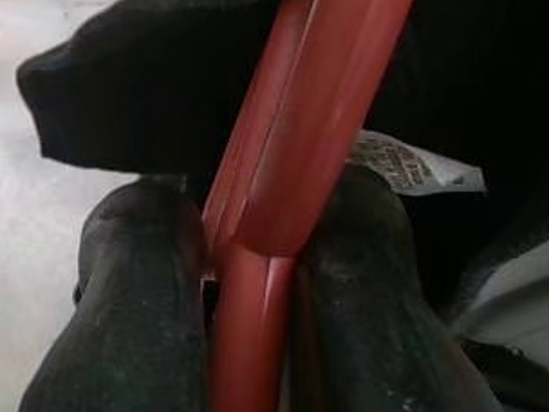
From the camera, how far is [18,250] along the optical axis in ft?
2.580

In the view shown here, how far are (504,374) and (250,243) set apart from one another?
14.83 inches

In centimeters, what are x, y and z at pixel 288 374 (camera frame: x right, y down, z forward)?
(0.1, 1.7, 7.6)

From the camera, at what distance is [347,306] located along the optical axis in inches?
2.67

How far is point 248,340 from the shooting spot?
7.5cm

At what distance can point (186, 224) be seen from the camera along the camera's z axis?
3.03 inches

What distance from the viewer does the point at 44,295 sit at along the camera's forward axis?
772mm

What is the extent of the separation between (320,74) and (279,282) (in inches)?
0.85

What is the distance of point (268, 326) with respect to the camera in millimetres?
76

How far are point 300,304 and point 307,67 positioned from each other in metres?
0.023

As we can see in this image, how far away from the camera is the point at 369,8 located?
6.9 cm

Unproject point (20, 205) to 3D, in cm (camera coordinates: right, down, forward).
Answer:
(-29.3, -0.1, 81.1)

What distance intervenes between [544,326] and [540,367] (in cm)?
3.3

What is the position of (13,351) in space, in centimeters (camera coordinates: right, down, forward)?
(-27.4, 15.3, 73.8)

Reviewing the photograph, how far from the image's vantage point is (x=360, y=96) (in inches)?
2.82

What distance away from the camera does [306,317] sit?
7.2 cm

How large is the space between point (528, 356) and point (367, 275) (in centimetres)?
37.8
